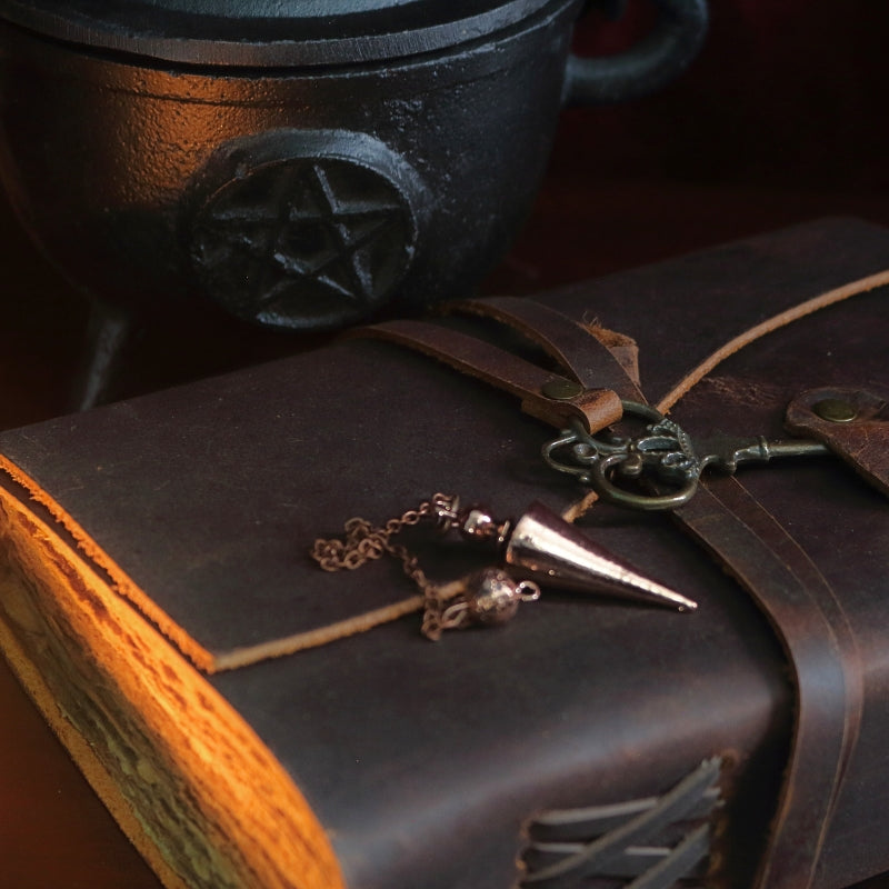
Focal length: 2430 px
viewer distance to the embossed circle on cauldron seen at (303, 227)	0.549 metres
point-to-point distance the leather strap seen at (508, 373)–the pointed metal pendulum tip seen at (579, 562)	0.068 metres
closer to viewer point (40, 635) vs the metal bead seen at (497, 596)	the metal bead seen at (497, 596)
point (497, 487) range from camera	0.484 metres
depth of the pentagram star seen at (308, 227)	0.550 metres
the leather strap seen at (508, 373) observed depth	0.511 metres
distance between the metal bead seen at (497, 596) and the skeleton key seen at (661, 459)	0.055 metres
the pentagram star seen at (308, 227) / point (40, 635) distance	0.110 metres
